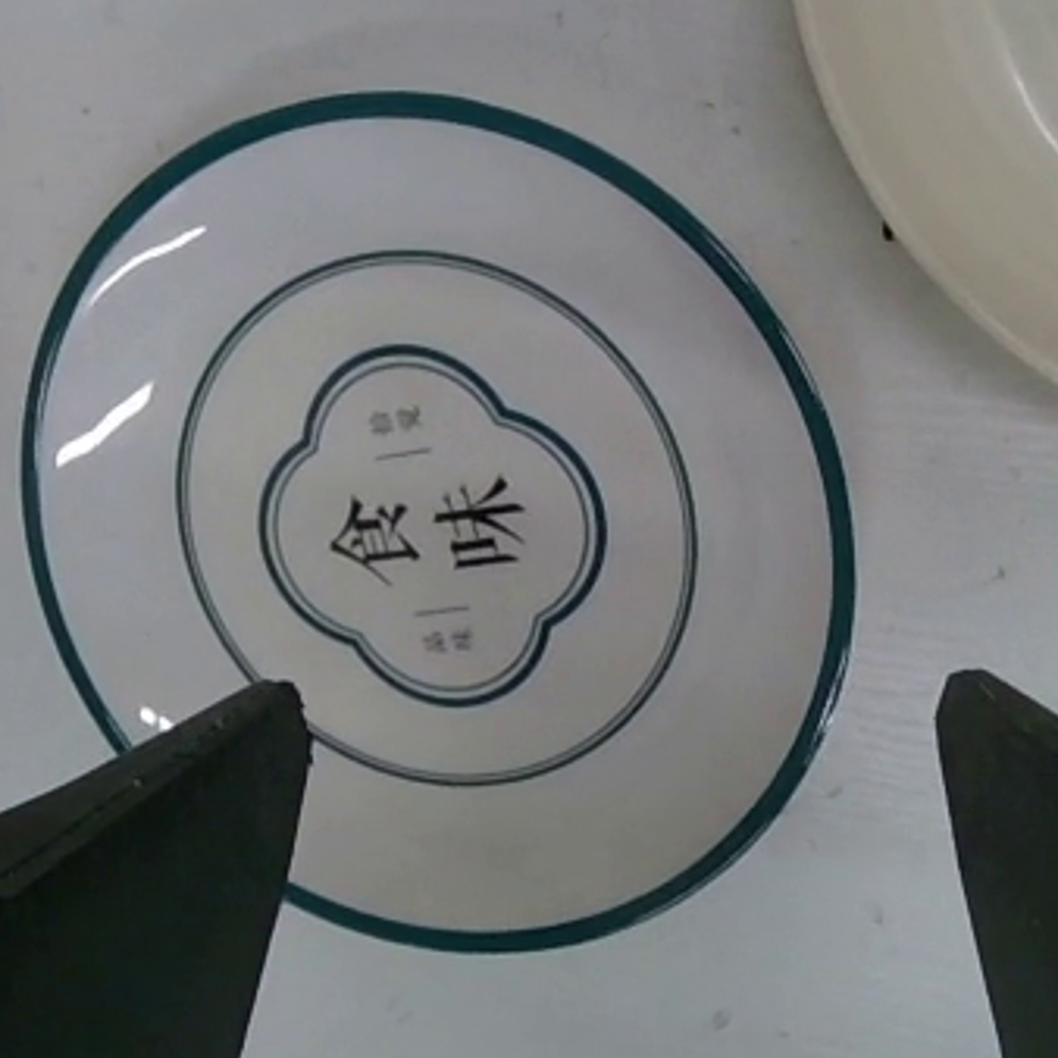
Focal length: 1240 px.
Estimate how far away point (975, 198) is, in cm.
22.1
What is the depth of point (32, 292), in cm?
28.1
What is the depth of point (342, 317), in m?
0.260
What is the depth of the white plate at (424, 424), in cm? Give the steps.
Actual size: about 18.1 cm
Edge pixels: (111, 222), (778, 809)
Apparent size = sqrt((778 - 111)^2 + (809 - 222)^2) = 889 px
Depth = focal length * actual size / apparent size = 1240 * 18.1 / 889 = 25.2 cm
